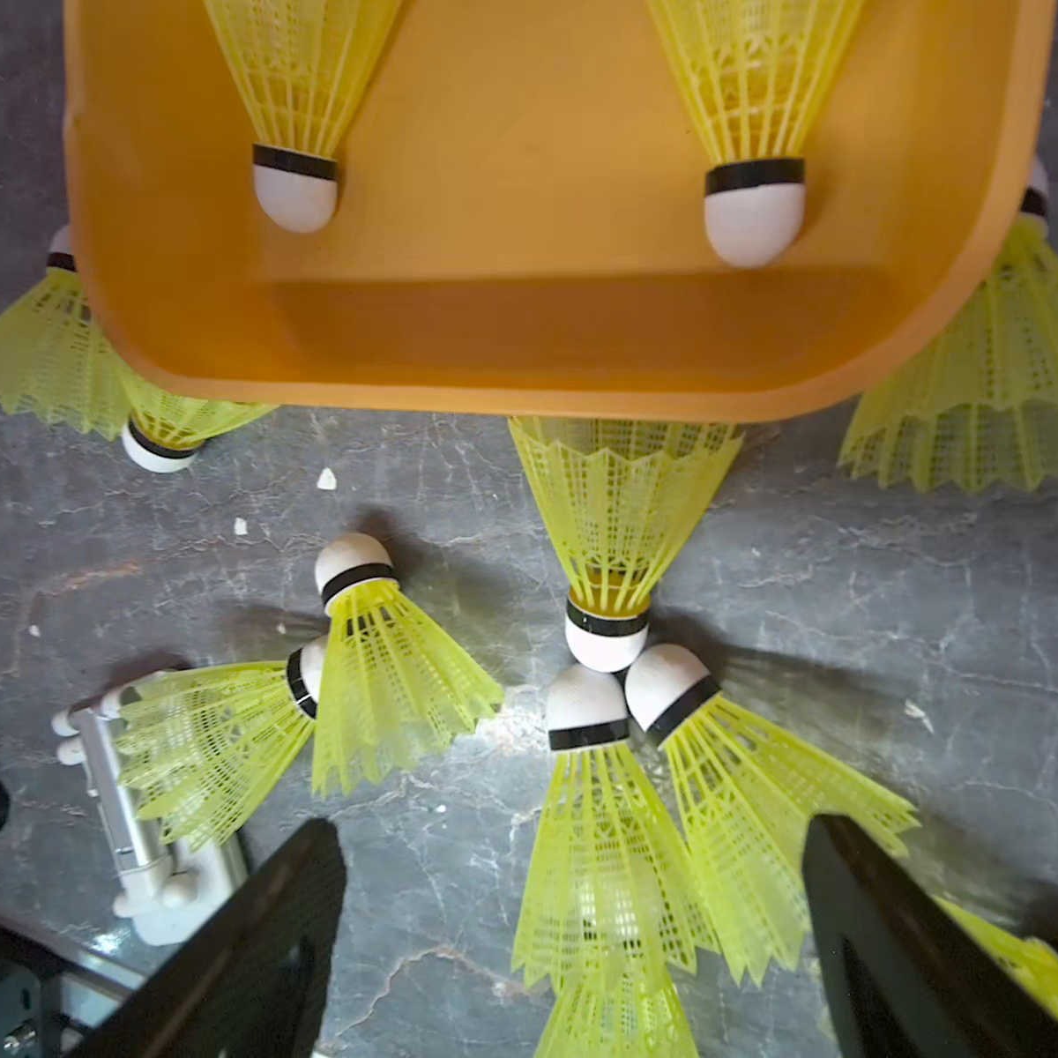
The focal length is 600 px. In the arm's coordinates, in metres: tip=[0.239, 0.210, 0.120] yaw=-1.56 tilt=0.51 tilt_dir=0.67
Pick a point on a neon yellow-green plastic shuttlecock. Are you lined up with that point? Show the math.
Neon yellow-green plastic shuttlecock: at (755, 780)
Going straight down, the gripper lands at: (668, 682)
Gap right in the image: about 0.026 m
Gap up in the image: about -0.018 m
Image right, in the arm's axes = (cos(yaw), sin(yaw)) = (cos(-1.56), sin(-1.56)) = (0.011, -1.000)
Image up, in the arm's axes = (-sin(yaw), cos(yaw)) = (1.000, 0.011)
Move = gap right * image right + gap up * image up = 0.026 * (0.011, -1.000) + (-0.018) * (1.000, 0.011) = (-0.018, -0.026) m
Target = tip + move = (0.239, 0.210) + (-0.018, -0.026) = (0.221, 0.184) m
Distance to move = sqrt((-0.018)^2 + (-0.026)^2) = 0.032 m
Lined up (within 0.02 m)? 0.032 >= 0.02, so no
